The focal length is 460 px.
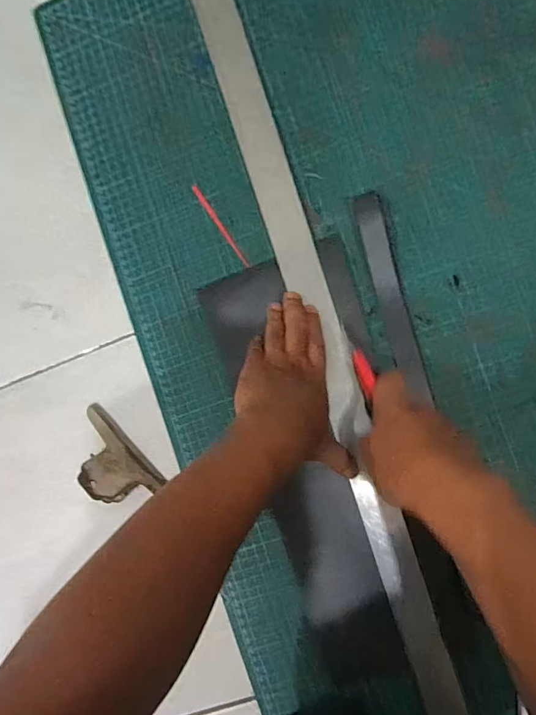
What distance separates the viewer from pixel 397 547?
412 millimetres

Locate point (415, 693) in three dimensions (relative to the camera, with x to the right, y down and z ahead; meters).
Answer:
(0.142, 0.322, 0.387)

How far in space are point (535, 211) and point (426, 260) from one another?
10.4 cm

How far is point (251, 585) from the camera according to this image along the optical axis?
433mm

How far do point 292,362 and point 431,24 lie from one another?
0.348 m

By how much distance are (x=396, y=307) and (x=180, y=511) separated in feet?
0.952

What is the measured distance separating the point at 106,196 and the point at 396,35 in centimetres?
31.9

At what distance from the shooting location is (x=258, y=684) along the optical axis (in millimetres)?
418

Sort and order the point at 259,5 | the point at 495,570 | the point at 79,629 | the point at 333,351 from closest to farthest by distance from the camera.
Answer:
1. the point at 79,629
2. the point at 495,570
3. the point at 333,351
4. the point at 259,5

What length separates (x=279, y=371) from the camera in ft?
1.277

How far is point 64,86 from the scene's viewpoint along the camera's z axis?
53.3 centimetres

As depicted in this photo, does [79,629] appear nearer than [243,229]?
Yes

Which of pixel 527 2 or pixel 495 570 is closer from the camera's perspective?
pixel 495 570

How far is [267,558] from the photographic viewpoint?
0.434 meters

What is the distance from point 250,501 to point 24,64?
520 mm

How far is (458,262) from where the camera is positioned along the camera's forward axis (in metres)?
0.449

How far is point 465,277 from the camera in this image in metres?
0.446

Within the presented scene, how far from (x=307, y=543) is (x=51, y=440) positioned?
29.1 centimetres

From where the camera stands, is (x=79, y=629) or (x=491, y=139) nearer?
(x=79, y=629)

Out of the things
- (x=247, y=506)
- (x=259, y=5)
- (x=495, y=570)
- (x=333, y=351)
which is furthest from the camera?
(x=259, y=5)

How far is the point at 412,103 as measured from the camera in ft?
1.565

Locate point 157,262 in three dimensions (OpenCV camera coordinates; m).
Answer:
(-0.114, -0.092, 0.494)

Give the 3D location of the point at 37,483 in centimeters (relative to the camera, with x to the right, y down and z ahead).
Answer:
(-24.8, 13.9, 47.4)
